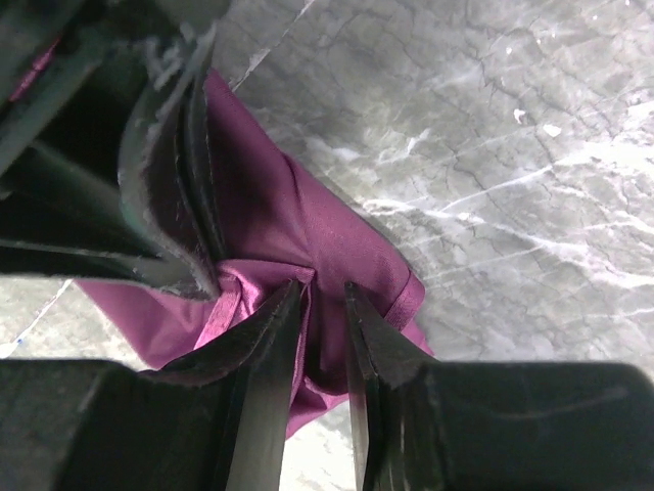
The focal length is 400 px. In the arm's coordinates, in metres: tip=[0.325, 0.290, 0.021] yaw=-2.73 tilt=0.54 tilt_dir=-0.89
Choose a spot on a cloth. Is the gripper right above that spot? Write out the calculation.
Cloth: at (287, 227)
Where the gripper would land: (320, 291)
Offset right in the picture ≈ -0.011 m
Offset up in the picture ≈ 0.024 m
Picture right, in the arm's axes = (cos(yaw), sin(yaw)) = (cos(-2.73), sin(-2.73)) = (-0.916, -0.400)
Picture up, in the arm's axes = (-sin(yaw), cos(yaw)) = (0.400, -0.916)
Move = offset right × picture right + offset up × picture up = -0.011 × (-0.916, -0.400) + 0.024 × (0.400, -0.916) = (0.020, -0.018) m
New position = tip + move = (0.325, 0.290) + (0.020, -0.018) = (0.345, 0.272) m
Distance to move = √(0.020² + (-0.018)²) = 0.027 m
Lined up (within 0.02 m)? 0.027 ≥ 0.02, so no
